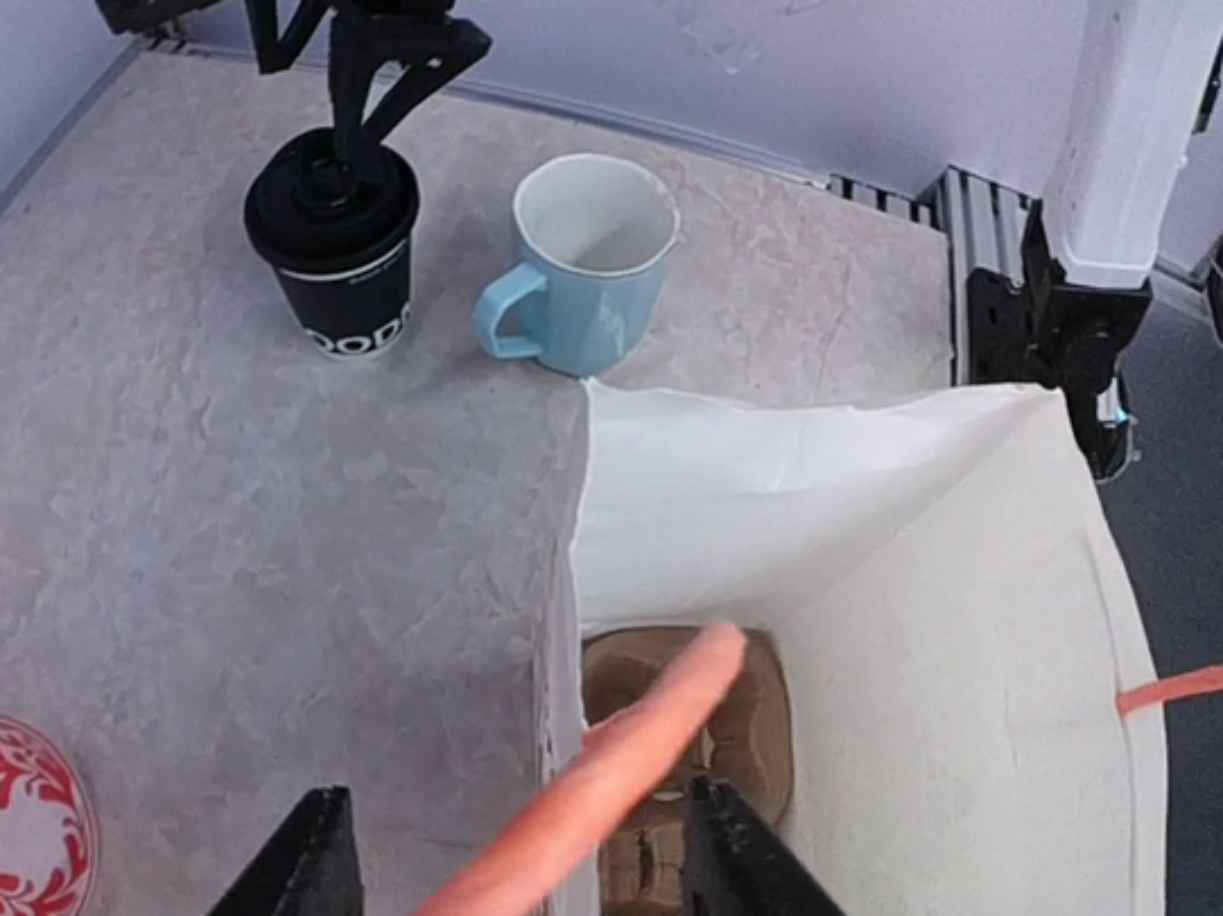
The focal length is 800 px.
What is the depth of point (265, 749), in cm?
36.0
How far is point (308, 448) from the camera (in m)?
0.439
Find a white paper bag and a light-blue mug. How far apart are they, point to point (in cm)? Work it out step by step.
White paper bag: at (923, 550), depth ≈ 21.3 cm
Light-blue mug: at (595, 220), depth ≈ 41.3 cm
Offset in the image plane ≈ 16.5 cm
Depth offset = 41.3 - 21.3 = 20.0 cm
Total distance = sqrt(offset in the image plane^2 + depth offset^2) = sqrt(16.5^2 + 20.0^2) = 25.9 cm
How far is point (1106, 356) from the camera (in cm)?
36.7
